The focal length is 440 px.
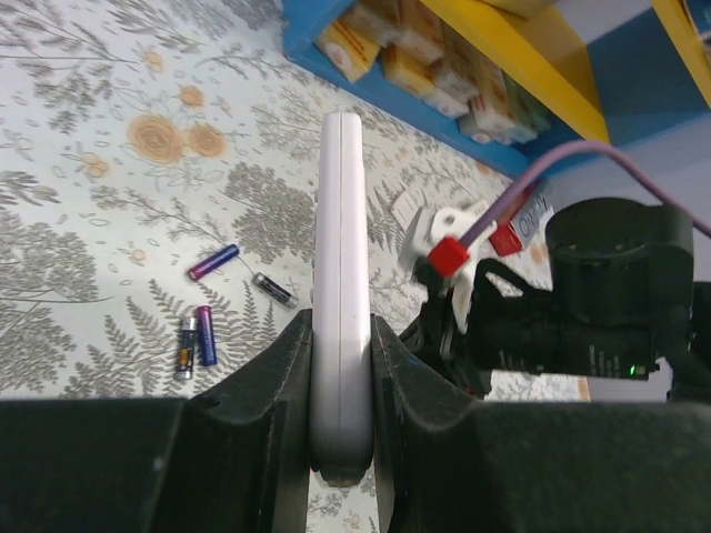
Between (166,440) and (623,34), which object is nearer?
(166,440)

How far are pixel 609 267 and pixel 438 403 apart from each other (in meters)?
0.206

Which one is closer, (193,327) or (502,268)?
(193,327)

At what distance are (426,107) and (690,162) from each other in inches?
19.03

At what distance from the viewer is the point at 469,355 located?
30.9cm

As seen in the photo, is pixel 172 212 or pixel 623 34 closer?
pixel 172 212

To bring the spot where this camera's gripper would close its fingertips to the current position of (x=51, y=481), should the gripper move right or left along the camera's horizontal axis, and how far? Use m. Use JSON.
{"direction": "left", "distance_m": 0.020}

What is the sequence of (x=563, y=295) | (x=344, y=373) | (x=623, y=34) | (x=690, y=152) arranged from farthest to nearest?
(x=690, y=152) > (x=623, y=34) > (x=563, y=295) > (x=344, y=373)

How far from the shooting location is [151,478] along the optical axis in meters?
0.031

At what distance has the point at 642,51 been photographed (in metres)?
0.643

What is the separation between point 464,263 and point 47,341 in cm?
24.7

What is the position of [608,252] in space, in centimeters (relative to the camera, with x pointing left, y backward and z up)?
(-13.9, -22.9, 1.0)

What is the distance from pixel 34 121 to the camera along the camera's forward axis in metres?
0.274

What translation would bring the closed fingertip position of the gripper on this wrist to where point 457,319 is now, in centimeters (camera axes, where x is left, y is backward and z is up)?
(-7.6, -14.6, -1.5)

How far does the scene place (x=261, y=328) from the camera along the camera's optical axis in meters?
0.348

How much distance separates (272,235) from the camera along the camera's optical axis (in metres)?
0.376

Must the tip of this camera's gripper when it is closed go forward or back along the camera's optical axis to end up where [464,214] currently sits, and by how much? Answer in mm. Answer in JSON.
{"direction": "forward", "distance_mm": 137}

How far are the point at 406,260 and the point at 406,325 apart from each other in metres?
0.204

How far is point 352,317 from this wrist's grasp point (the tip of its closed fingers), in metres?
0.031

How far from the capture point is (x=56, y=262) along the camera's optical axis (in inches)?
10.39

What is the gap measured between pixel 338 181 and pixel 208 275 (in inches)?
8.23

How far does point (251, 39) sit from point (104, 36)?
5.50 inches

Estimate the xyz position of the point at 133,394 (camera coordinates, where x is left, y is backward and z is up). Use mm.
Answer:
(135, -275, -79)

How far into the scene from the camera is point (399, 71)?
1.693 feet

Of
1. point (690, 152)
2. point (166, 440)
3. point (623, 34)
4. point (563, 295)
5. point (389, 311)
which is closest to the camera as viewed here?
point (166, 440)

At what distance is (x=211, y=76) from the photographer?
0.374 metres

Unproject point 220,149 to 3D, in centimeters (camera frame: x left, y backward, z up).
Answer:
(10.5, -36.2, 10.1)
